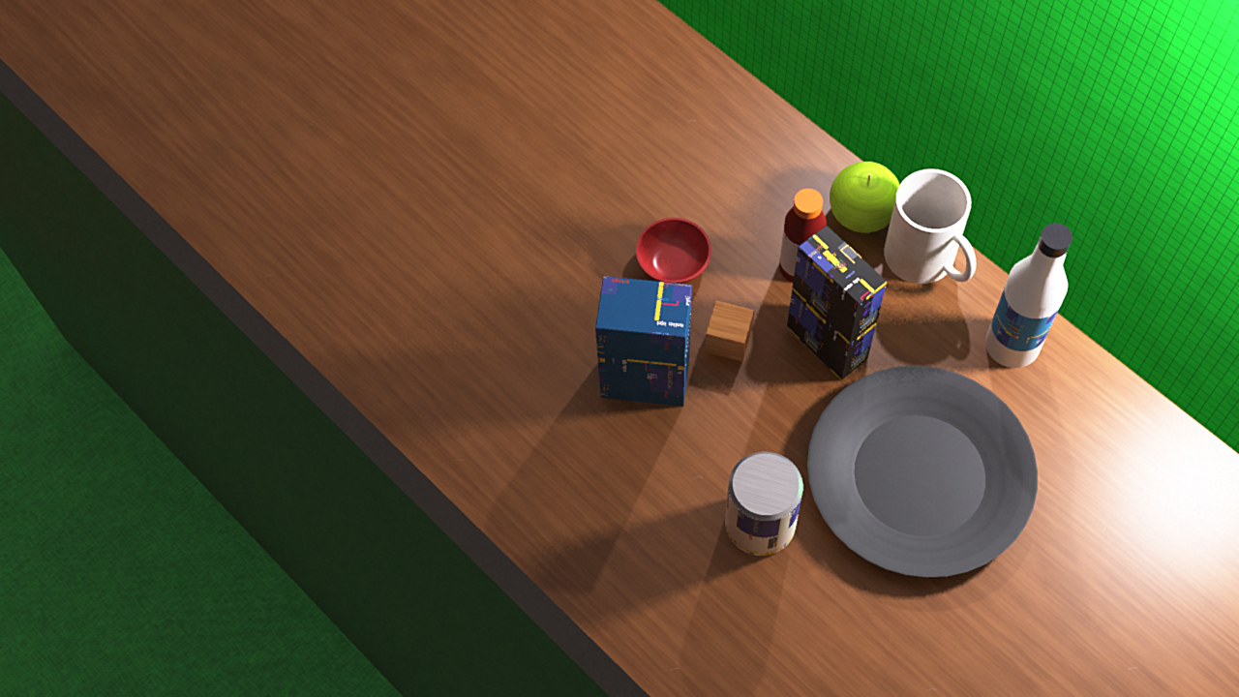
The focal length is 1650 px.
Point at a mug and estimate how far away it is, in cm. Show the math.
Position in the image: (929, 210)
Edges: (925, 170), (931, 282)
Span in pixels = sqrt((931 - 925)^2 + (282 - 170)^2) = 112 px
Physical span: about 12.7 cm
Depth = focal length * physical span / span in pixels = 1650 * 12.7 / 112 = 187.1 cm
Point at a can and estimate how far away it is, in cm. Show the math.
Position in the image: (763, 503)
Edges: (727, 500), (799, 507)
Span in pixels = sqrt((799 - 727)^2 + (507 - 500)^2) = 72 px
Physical span: about 7.1 cm
Depth = focal length * physical span / span in pixels = 1650 * 7.1 / 72 = 162.7 cm
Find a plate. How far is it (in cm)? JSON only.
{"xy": [922, 470], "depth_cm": 175.7}
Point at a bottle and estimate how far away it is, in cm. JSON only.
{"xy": [800, 227], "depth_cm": 177.3}
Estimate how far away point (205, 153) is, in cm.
196.9
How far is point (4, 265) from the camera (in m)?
2.83
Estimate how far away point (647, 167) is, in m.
1.95
